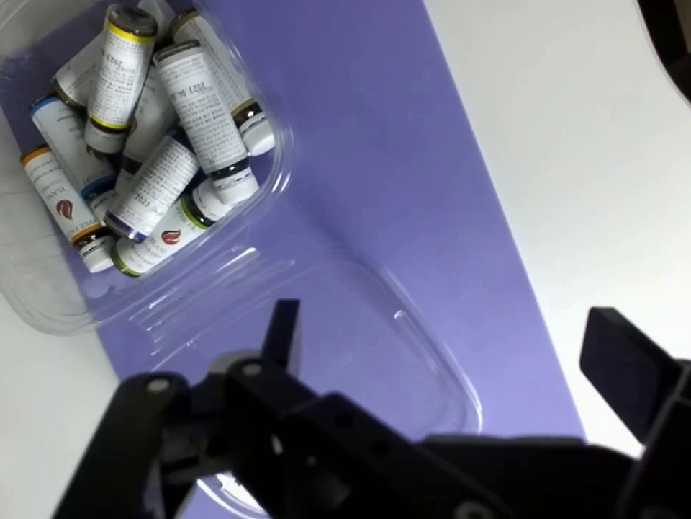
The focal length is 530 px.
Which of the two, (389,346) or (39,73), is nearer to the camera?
(389,346)

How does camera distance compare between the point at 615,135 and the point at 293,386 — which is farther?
the point at 615,135

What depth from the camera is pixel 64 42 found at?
32.3 cm

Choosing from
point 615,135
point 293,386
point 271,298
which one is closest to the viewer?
point 293,386

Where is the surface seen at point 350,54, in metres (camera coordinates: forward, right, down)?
(0.283, 0.003, -0.110)

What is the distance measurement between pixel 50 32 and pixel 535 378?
0.352 meters

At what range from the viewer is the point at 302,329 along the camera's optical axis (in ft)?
1.029

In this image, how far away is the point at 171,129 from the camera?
286mm

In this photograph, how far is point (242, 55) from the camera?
296 millimetres

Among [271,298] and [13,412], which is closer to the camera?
[271,298]

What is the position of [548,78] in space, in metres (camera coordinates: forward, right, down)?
(0.263, 0.101, -0.090)

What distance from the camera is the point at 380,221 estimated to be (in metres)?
0.292

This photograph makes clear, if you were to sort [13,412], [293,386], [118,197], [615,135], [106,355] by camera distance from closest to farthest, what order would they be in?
[293,386]
[615,135]
[118,197]
[106,355]
[13,412]

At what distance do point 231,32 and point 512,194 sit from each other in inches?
7.04

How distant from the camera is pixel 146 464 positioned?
86 mm

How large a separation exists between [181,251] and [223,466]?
0.717ft

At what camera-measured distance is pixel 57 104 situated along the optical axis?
302 mm

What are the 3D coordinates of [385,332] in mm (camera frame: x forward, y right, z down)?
(302, 23, 42)

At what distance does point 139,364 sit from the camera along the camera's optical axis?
13.59 inches

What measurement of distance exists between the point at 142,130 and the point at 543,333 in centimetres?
24.3

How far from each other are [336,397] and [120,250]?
244mm

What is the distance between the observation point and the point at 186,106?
0.257 metres

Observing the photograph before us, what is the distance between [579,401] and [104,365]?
295 mm
